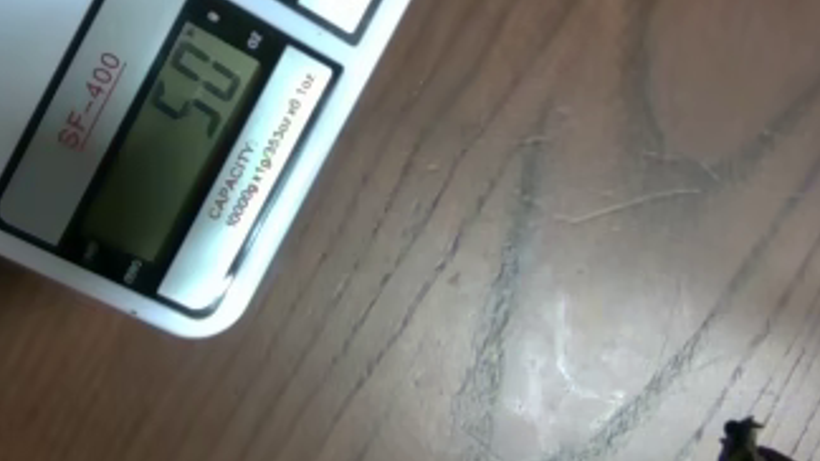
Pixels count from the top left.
Query: Relative to the display at x=203, y=87, how far left/right, up/down and forward/back is the white scale at x=97, y=115, using the camera's directions?
(a) left: 2.3 centimetres / down: 0.7 centimetres / back: 0.5 centimetres
(b) right: 2.3 centimetres / down: 0.7 centimetres / back: 0.5 centimetres
Result: a
Query: Is the width of the display at x=203, y=87 larger than 5 centimetres?
(a) No
(b) Yes
Result: a
